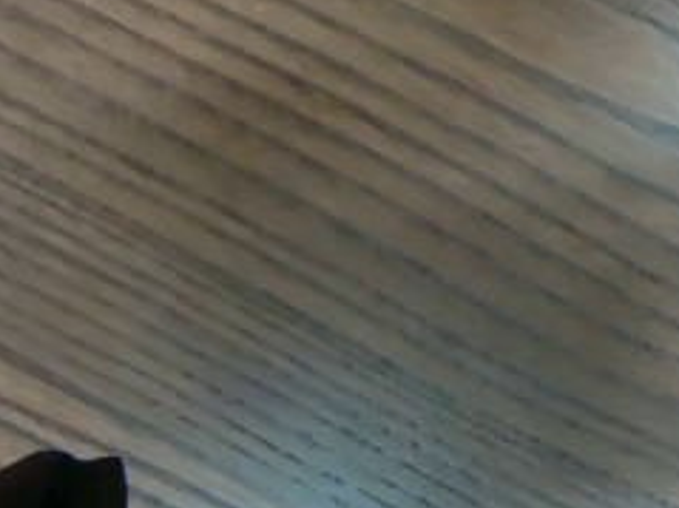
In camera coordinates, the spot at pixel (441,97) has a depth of 174 mm.
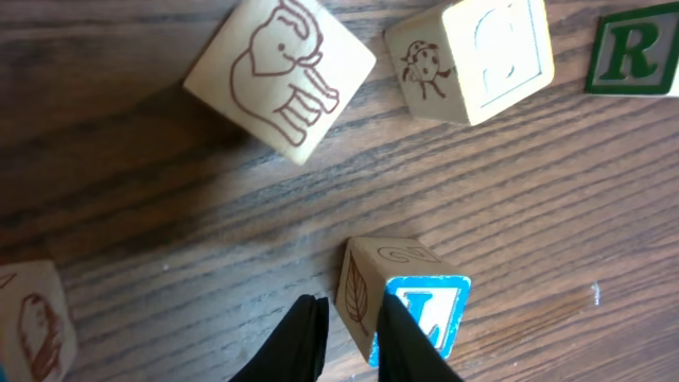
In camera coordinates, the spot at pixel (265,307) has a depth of 118 mm.
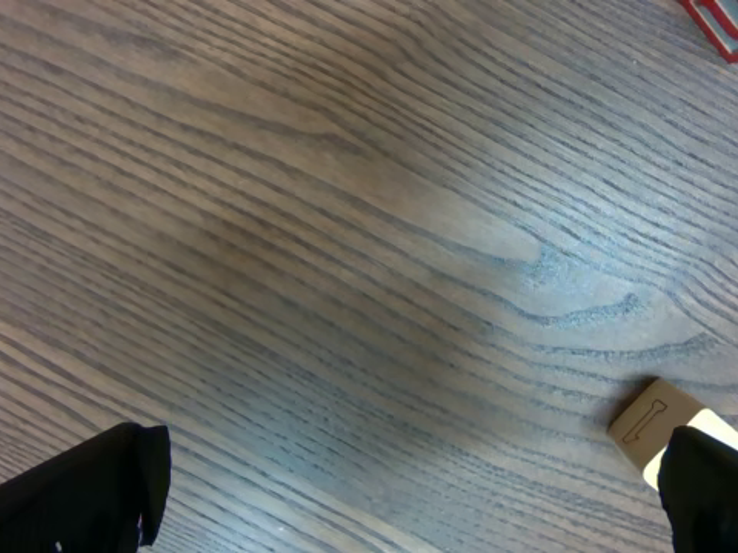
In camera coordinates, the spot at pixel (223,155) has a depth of 177 mm.
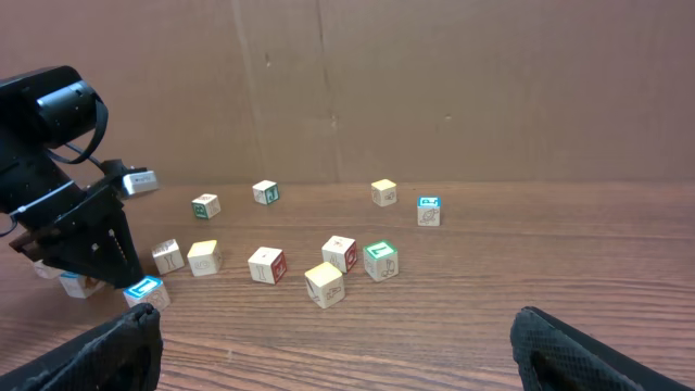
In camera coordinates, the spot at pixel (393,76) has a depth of 563 mm.
